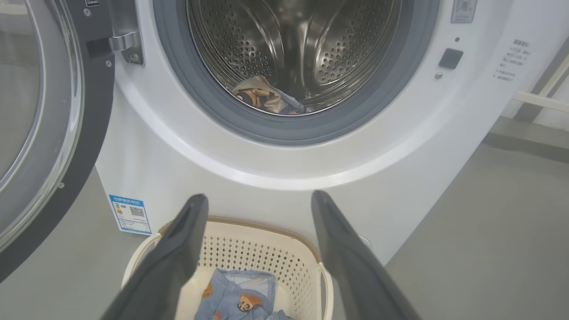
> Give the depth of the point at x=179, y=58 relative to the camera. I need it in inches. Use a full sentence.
From where the picture was taken, the point at x=179, y=58 is about 13 inches away.
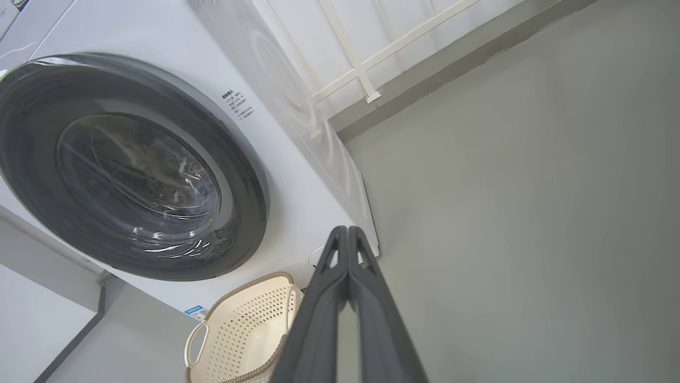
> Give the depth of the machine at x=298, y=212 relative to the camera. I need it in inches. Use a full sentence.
From where the picture was taken, the machine at x=298, y=212 is about 21 inches away.
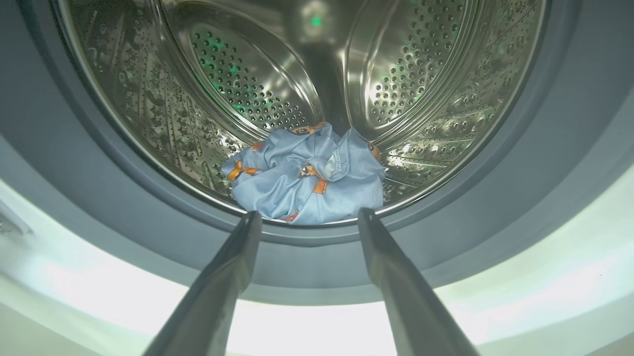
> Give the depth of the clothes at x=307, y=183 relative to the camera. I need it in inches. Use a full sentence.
From where the picture was taken, the clothes at x=307, y=183 is about 9 inches away.
